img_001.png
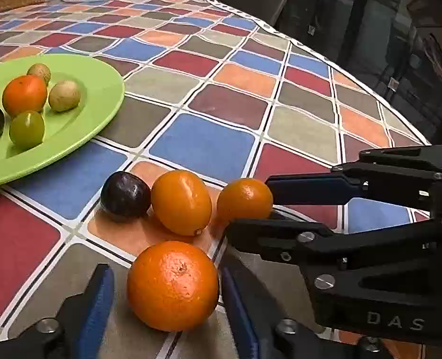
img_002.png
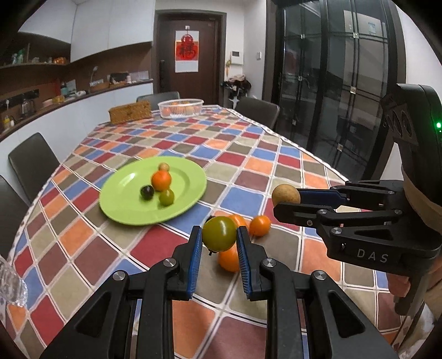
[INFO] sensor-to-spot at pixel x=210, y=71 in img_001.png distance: 13.1 inches
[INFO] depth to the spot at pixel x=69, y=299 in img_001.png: 3.3 inches
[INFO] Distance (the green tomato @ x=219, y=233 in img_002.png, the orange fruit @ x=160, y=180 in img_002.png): 8.6 inches
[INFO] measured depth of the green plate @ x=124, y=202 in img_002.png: 11.2 inches
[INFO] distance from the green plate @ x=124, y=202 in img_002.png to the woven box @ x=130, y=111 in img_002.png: 30.0 inches
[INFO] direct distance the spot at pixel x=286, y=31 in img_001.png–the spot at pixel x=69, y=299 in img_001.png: 80.5 inches
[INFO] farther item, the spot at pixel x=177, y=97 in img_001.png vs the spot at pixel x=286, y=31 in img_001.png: the spot at pixel x=286, y=31 in img_001.png
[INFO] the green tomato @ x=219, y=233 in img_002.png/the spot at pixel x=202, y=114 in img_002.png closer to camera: the green tomato @ x=219, y=233 in img_002.png
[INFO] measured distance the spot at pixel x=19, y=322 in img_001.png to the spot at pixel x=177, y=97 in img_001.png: 9.1 inches
